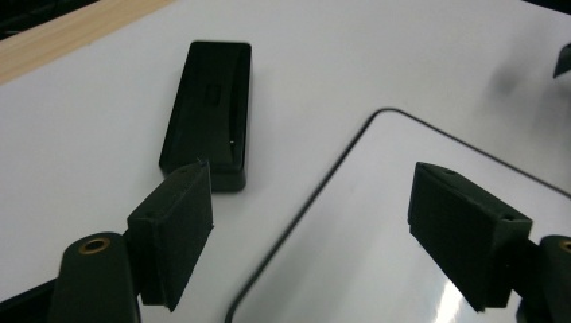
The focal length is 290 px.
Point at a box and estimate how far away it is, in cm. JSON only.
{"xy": [209, 106], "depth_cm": 19.6}
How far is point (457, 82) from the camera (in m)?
0.274
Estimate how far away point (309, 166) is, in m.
0.209
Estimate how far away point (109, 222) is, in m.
0.176
